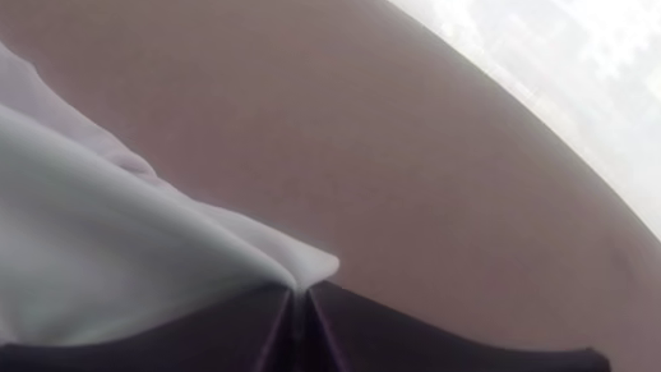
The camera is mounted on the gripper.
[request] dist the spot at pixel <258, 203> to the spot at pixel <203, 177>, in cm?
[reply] 2.8 cm
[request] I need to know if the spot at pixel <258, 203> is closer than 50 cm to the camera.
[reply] Yes
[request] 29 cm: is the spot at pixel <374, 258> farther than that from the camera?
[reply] No
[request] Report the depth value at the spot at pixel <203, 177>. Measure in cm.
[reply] 19.3 cm
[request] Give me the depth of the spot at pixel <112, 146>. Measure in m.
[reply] 0.191 m
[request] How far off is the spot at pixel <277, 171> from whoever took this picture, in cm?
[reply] 20.1 cm
